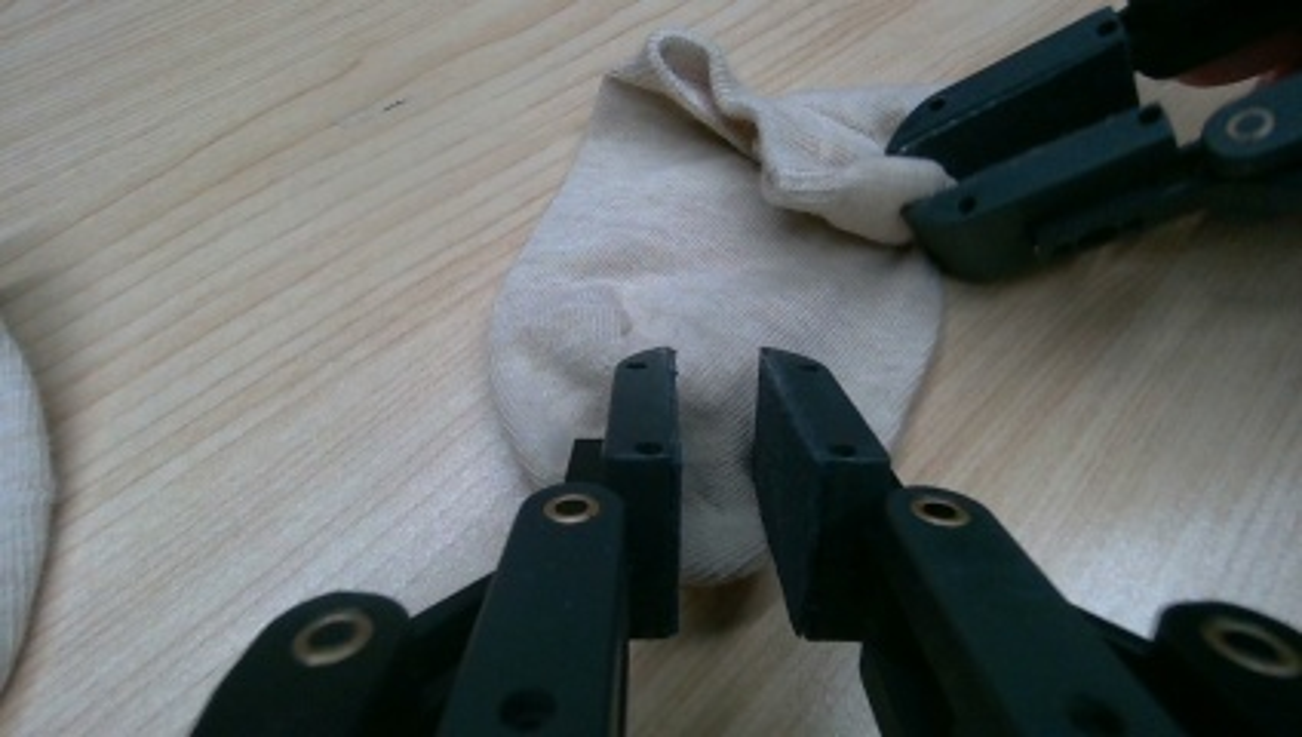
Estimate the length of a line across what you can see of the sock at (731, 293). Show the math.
True size ≈ 7.7 cm
Edges: (552, 205), (918, 386)
Size in the image = √((918 − 552)² + (386 − 205)²) = 408 px
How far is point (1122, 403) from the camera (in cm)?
12.2
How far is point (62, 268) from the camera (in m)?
0.133
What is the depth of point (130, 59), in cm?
16.8
